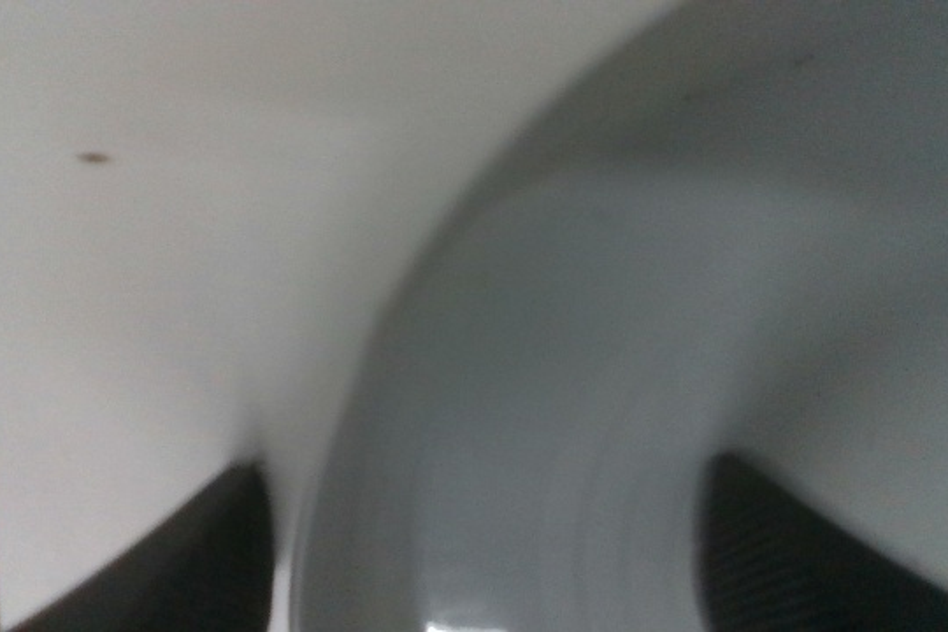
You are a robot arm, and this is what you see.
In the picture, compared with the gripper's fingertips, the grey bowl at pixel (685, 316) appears higher.
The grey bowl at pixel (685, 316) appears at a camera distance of 12 centimeters.
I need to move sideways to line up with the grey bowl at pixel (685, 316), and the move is 3 centimeters to the right.
